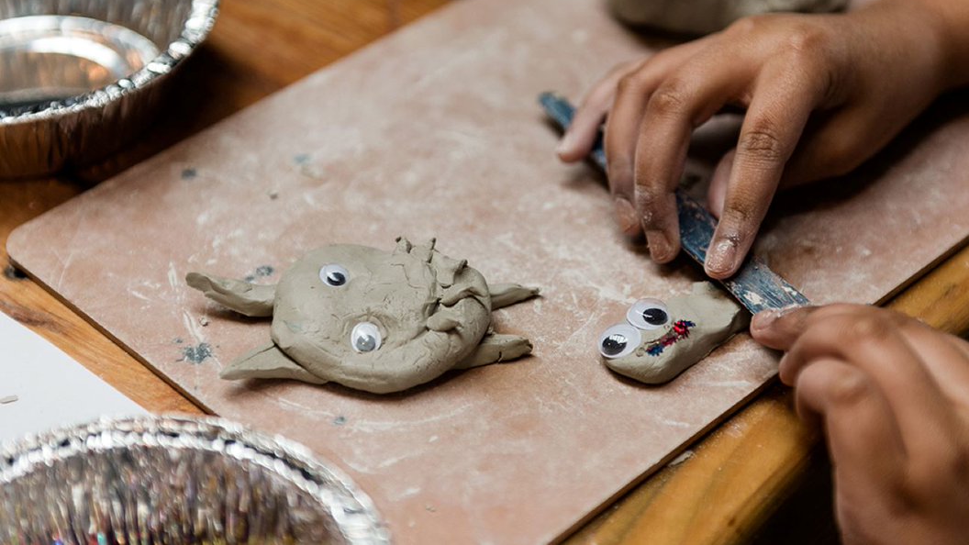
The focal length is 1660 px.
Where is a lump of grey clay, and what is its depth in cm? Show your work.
Pixel: (373, 317)
Edge pixels: (191, 284), (538, 291)
Size in pixels = √((538 - 191)² + (291 - 284)²) = 347 px
Real size ≈ 11.2 cm
Distance from the camera = focal length · real size / size in pixels = 1660 · 11.2 / 347 = 53.6 cm
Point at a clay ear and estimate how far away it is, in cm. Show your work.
Pixel: (268, 367)
Edge pixels: (222, 369), (327, 381)
Size in pixels = √((327 - 222)² + (381 - 369)²) = 106 px
Real size ≈ 3.4 cm
Distance from the camera = focal length · real size / size in pixels = 1660 · 3.4 / 106 = 53.2 cm
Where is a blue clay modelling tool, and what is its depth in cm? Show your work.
Pixel: (698, 233)
Edge pixels: (540, 94), (786, 306)
Size in pixels = √((786 - 540)² + (306 - 94)²) = 325 px
Real size ≈ 11.2 cm
Distance from the camera = focal length · real size / size in pixels = 1660 · 11.2 / 325 = 57.2 cm
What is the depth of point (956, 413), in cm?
49.2
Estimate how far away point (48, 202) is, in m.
0.608
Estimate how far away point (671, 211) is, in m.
0.582
